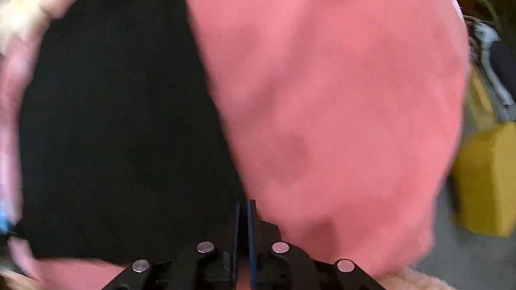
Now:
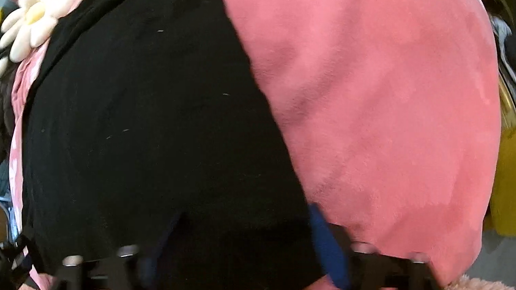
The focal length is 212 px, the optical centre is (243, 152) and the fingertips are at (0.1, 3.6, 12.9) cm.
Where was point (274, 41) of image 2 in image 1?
[233, 55]
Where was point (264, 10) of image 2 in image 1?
[229, 23]
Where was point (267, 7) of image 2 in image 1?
[232, 20]
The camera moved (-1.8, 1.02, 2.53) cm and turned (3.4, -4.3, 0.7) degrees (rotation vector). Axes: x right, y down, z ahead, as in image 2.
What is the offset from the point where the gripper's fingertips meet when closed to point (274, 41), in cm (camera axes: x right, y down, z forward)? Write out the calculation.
Same point in image 1: (233, 55)
Lens distortion: too large to triangulate
Depth by eye ~ 13.4 cm
Right of the camera ~ 2.2 cm
Down from the camera ~ -7.8 cm
From the fingertips = (right, down, depth) - fingertips = (2.2, -7.8, 13.4) - (0.1, 3.6, 12.9) = (2.1, -11.4, 0.5) cm
Would the fingertips close on that exact spot? no
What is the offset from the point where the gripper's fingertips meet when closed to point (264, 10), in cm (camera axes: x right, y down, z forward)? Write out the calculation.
Same point in image 1: (229, 23)
Lens distortion: too large to triangulate
Depth by eye ~ 14.5 cm
Right of the camera ~ 1.7 cm
Down from the camera ~ -11.7 cm
From the fingertips = (right, down, depth) - fingertips = (1.7, -11.7, 14.5) - (0.1, 3.6, 12.9) = (1.6, -15.3, 1.6) cm
Would the fingertips close on that exact spot? no
